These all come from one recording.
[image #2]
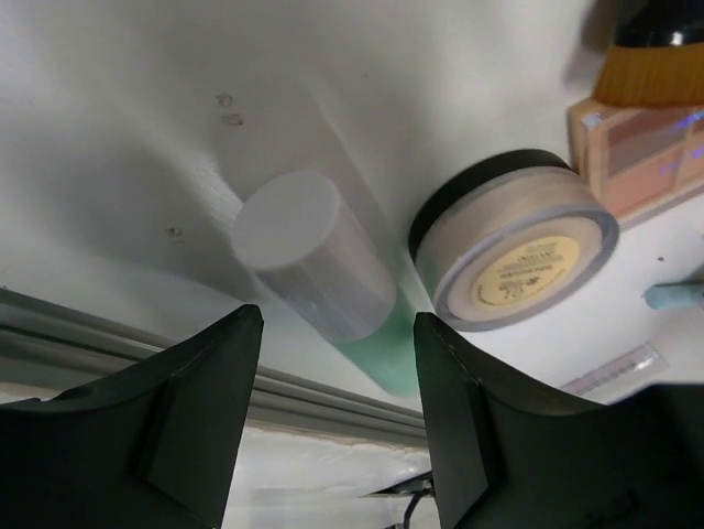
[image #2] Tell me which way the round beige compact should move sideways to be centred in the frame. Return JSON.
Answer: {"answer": "left"}
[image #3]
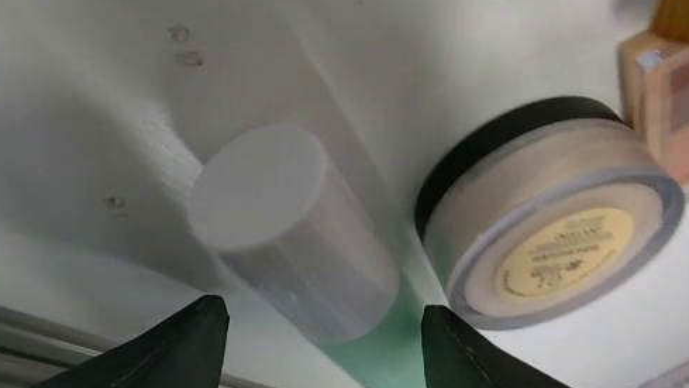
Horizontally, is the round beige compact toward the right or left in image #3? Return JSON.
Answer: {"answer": "right"}
